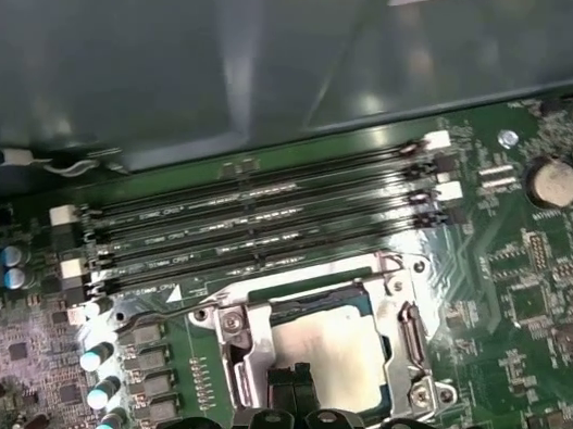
What's the depth of the spot at (110, 38) in this frame? 3.1 in.
camera distance: the spot at (331, 218) less than the spot at (295, 72)? (Y/N) N.
What's the depth of the spot at (544, 74) in this frame? 6.7 in.
I want to know how far the spot at (514, 203) is from the camera. 7.6 in.
Estimate how far from the lens the spot at (81, 92) is. 3.9 in.
What's the range from the camera to the spot at (73, 144)? 5.4 in.
